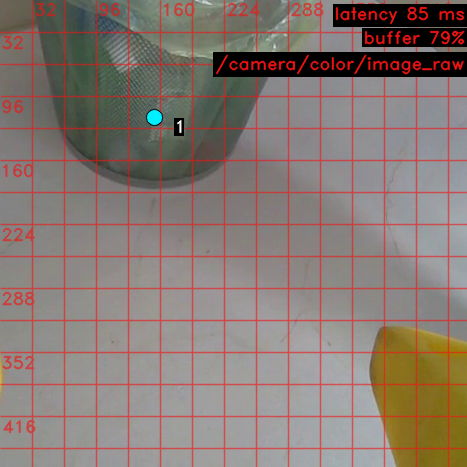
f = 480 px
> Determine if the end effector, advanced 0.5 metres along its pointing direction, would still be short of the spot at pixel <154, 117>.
No.
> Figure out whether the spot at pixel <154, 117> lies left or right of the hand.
From what I can see, left.
